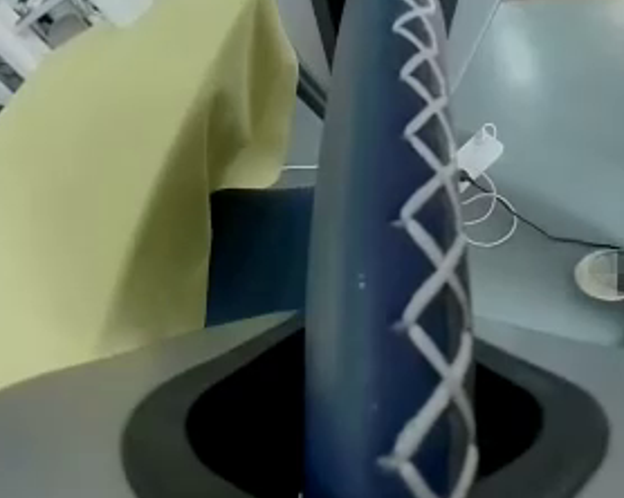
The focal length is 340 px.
By my estimate, the surface at (171, 99) is 259 mm from the camera.
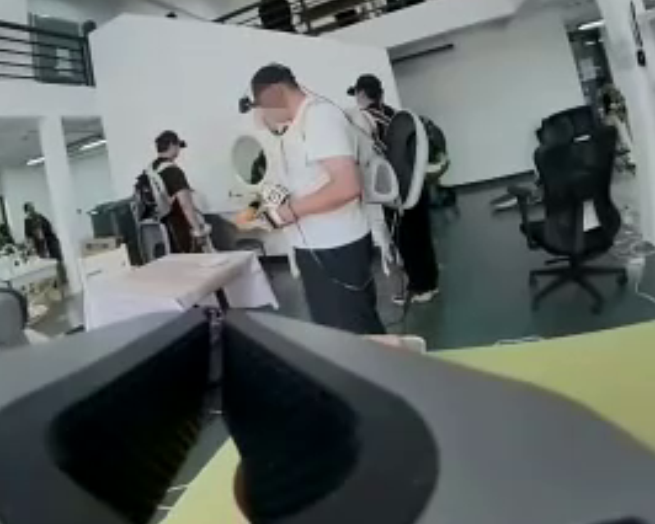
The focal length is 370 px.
By my estimate, the surface at (129, 107) is 4111 mm from the camera.
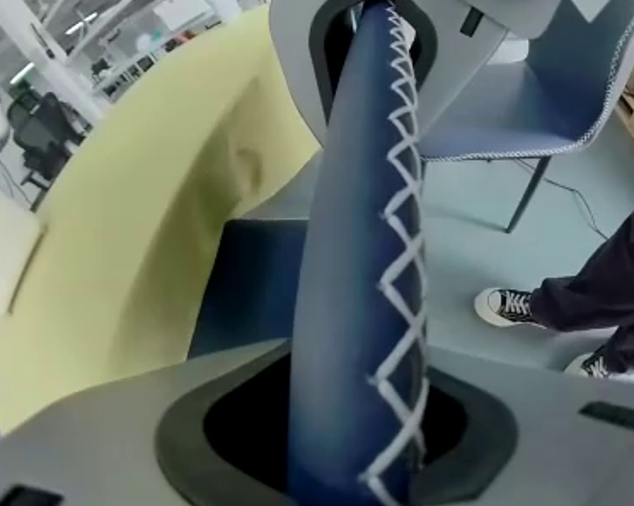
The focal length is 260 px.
By my estimate, the surface at (556, 218) is 718 mm from the camera.
